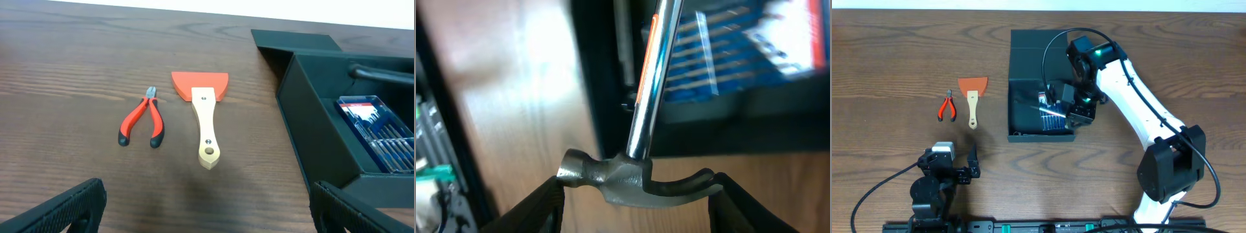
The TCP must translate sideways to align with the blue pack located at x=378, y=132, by 0.237 metres right.
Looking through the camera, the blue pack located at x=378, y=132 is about 0.290 metres away.
